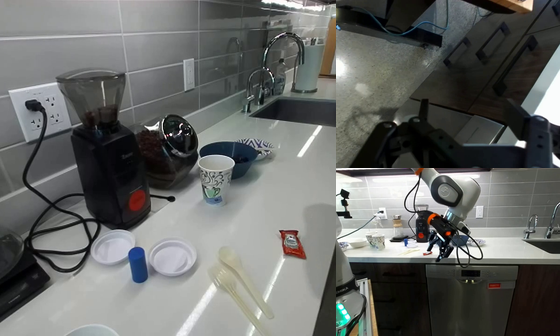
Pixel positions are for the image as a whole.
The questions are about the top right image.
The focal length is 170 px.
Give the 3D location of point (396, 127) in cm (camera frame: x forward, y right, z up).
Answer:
(10.9, -3.4, -2.8)

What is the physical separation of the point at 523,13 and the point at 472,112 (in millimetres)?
348

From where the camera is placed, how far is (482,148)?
0.313 ft

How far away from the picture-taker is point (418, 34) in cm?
96.5

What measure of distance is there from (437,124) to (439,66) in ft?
1.937

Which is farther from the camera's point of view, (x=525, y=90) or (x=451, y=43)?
(x=451, y=43)

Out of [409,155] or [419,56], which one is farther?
[419,56]

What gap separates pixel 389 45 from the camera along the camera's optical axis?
1019 mm

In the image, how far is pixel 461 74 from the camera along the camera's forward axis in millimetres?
733

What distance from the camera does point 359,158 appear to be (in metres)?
0.082

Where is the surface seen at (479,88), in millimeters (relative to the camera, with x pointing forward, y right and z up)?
(558, 101, -15)

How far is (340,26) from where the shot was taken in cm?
85.4

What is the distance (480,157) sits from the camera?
0.083 metres

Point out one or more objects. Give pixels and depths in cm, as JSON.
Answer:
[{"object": "dishwasher", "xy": [481, 129], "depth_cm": 39.7}]

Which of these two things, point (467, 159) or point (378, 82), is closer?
point (467, 159)

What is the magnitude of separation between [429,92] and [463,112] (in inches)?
13.33

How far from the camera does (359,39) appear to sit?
0.937m

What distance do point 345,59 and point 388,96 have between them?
0.315m
